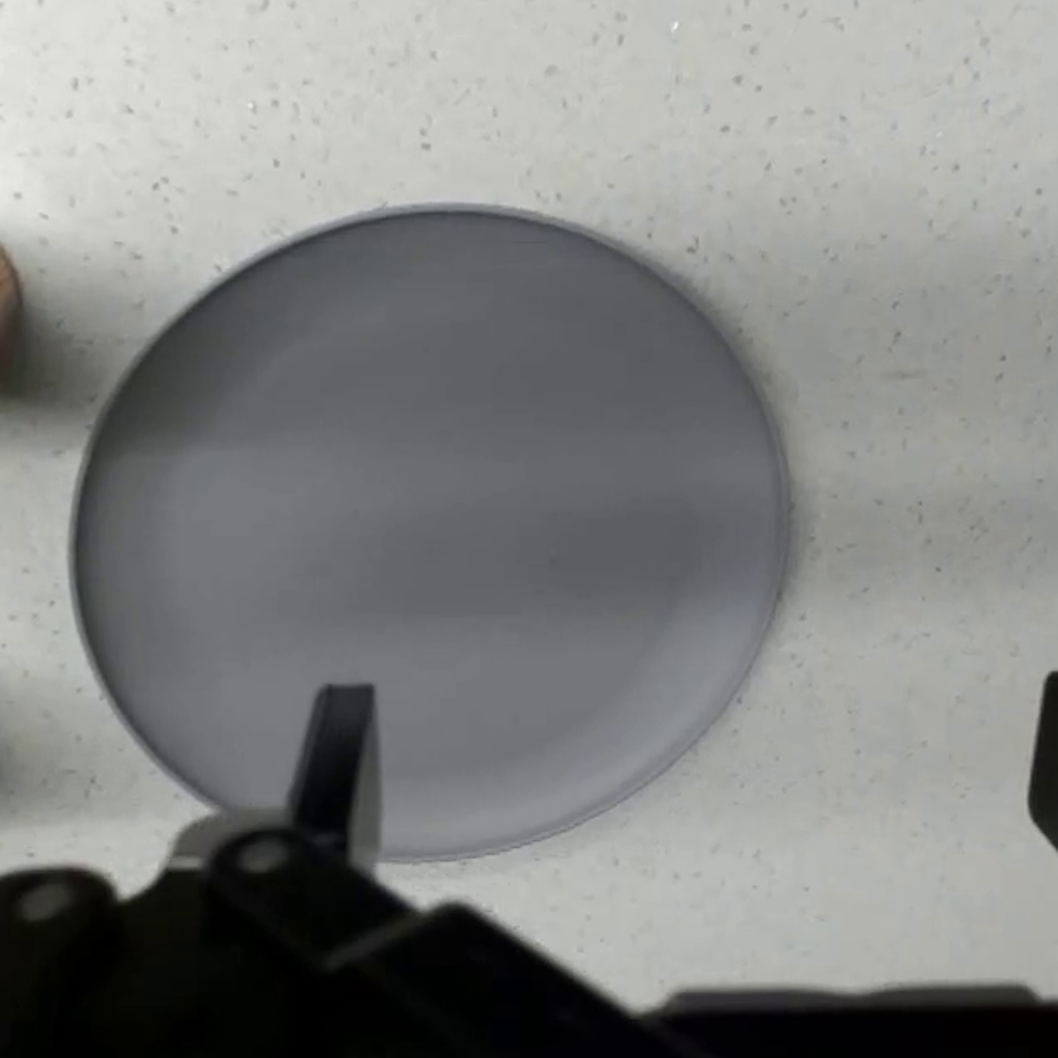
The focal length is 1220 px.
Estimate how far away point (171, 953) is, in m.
0.108
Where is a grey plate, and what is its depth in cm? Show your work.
Pixel: (433, 480)
Edges: (95, 427), (765, 629)
Span in pixels = sqrt((765 - 95)^2 + (629 - 427)^2) = 700 px
Physical span ≈ 26.6 cm
Distance from the camera = focal length * physical span / span in pixels = 1220 * 26.6 / 700 = 46.4 cm
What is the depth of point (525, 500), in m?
0.456
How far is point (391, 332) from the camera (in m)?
0.419
